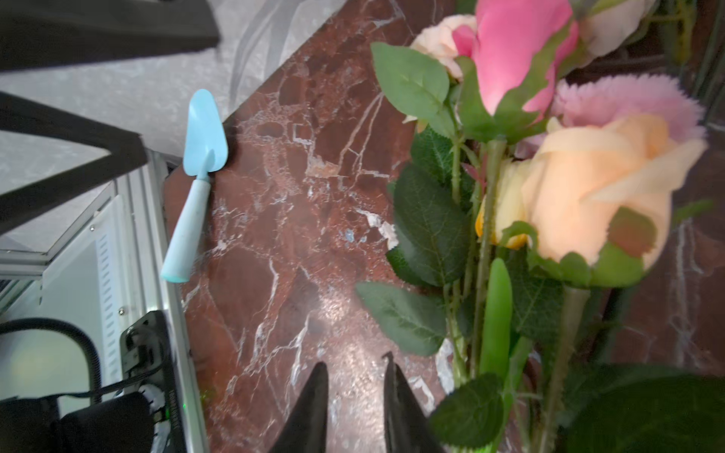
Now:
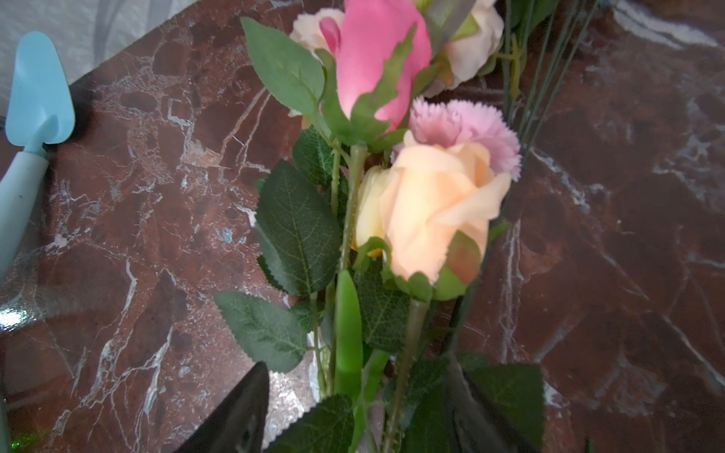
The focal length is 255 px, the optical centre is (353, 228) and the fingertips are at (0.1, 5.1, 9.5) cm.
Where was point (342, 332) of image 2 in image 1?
[492, 317]
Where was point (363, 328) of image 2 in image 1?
[512, 316]
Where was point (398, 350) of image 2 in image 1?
[553, 341]
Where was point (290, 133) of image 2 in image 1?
[401, 139]
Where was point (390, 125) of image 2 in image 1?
[539, 114]
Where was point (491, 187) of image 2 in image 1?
[670, 156]
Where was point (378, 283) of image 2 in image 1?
[525, 272]
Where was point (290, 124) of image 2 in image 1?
[400, 130]
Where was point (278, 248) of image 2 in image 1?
[415, 243]
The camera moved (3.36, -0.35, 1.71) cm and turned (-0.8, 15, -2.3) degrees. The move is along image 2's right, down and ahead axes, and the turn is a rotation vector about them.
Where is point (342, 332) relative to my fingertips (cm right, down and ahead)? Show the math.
Same point in image 1: (492, 317)
Lens distortion: small
Corrected for the turn = (492, 317) rotated by (0.8, -15, 2.3) degrees = (411, 308)
Parallax in x = 411 - 342 = 69 px
Pixels from centre = 411 - 353 = 58 px
Depth = (focal length × move right - pixels from centre × move ahead) / parallax = (255 × 3.36 - 58 × 1.71) / 69 = (856.8 - 99.18) / 69 = 757.62 / 69 = 11.0 cm
Right of the camera ≈ -0.5 cm
Down from the camera ≈ 4.2 cm
From the fingertips = (right, down, depth) - fingertips = (-0.5, 4.2, 11.0) - (0.1, 5.1, 9.5) = (-0.6, -0.9, 1.5) cm
Between the fingers? no
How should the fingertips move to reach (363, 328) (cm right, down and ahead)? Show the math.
Same point in image 1: (512, 316)
Lens distortion: small
Corrected for the turn = (512, 316) rotated by (0.8, -15, 2.3) degrees = (427, 307)
Parallax in x = 427 - 363 = 64 px
Pixels from centre = 427 - 353 = 74 px
Depth = (focal length × move right - pixels from centre × move ahead) / parallax = (255 × 3.36 - 74 × 1.71) / 64 = (856.8 - 126.54) / 64 = 730.26 / 64 = 11.4 cm
Right of the camera ≈ 0.4 cm
Down from the camera ≈ 4.2 cm
From the fingertips = (right, down, depth) - fingertips = (0.4, 4.2, 11.4) - (0.1, 5.1, 9.5) = (0.3, -0.9, 1.9) cm
Between the fingers? no
